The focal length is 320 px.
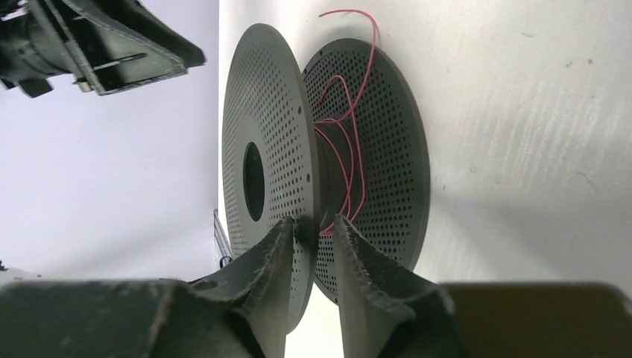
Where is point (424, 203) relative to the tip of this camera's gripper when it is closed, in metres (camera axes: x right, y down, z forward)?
(0.056, -0.007, 0.014)

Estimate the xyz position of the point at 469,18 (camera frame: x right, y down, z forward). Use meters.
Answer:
(0.065, -0.070, 0.137)

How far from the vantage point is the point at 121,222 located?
734 mm

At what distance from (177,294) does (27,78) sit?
41.7 cm

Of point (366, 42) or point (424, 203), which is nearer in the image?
point (424, 203)

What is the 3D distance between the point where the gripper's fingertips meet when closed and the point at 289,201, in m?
0.02

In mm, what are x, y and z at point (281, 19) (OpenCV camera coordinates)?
(-36, -165, 327)

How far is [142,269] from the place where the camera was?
811mm

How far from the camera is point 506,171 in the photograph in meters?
0.13

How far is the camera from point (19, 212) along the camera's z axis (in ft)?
2.08

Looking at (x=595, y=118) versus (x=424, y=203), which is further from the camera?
(x=424, y=203)

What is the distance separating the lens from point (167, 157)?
71.5cm

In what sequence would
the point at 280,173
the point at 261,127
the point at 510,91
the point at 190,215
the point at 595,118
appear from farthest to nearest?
the point at 190,215 → the point at 261,127 → the point at 280,173 → the point at 510,91 → the point at 595,118

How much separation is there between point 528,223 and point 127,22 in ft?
1.14

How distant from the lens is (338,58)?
0.751 feet

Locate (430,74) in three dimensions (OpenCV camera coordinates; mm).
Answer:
(56, -53, 158)

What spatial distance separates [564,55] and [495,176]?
47 mm

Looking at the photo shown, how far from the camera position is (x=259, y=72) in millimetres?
189

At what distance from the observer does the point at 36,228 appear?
2.171 ft

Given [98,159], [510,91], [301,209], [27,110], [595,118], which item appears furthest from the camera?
[98,159]

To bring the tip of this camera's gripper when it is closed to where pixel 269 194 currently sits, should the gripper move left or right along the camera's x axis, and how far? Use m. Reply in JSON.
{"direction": "left", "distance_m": 0.026}

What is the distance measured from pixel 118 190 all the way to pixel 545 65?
0.78 meters

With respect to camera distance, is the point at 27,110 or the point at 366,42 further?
the point at 27,110

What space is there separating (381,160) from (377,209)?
0.099 feet

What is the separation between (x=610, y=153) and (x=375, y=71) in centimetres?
12.4

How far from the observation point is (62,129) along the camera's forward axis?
23.93 inches

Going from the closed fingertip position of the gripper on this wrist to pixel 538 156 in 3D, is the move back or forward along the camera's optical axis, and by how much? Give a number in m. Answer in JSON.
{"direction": "back", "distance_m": 0.035}
